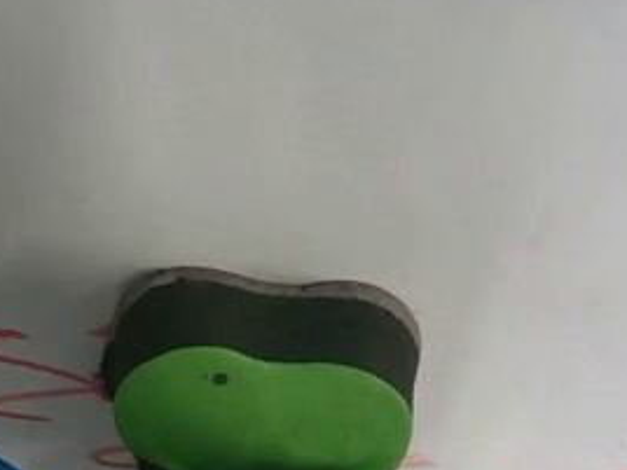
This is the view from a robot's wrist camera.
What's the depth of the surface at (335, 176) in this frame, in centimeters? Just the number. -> 10.8
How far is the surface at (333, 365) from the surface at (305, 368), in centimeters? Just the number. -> 0.3
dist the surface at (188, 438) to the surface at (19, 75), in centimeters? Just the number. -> 4.5
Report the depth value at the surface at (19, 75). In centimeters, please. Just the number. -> 9.9
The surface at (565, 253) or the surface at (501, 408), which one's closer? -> surface at (565, 253)
